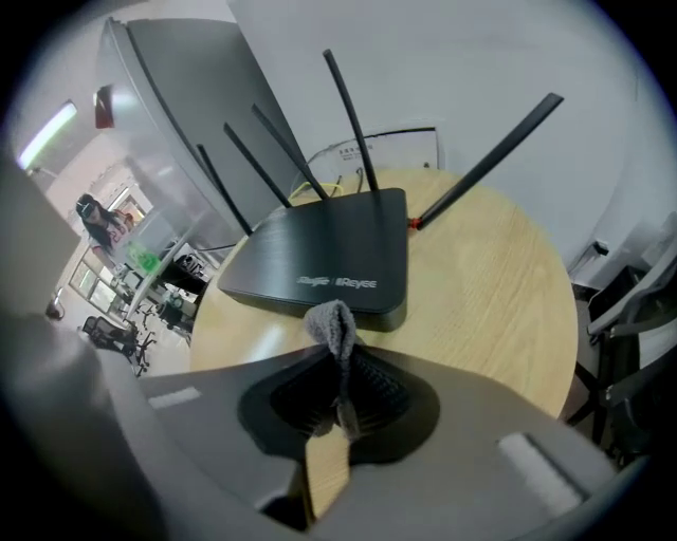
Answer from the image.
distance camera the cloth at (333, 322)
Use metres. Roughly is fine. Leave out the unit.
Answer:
0.09
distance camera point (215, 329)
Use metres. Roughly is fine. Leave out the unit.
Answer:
0.20
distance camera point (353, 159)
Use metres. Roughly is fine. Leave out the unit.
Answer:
0.39
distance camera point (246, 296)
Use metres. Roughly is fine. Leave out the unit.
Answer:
0.17
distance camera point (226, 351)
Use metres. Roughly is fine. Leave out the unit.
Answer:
0.17
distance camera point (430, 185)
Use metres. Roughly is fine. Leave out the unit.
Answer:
0.24
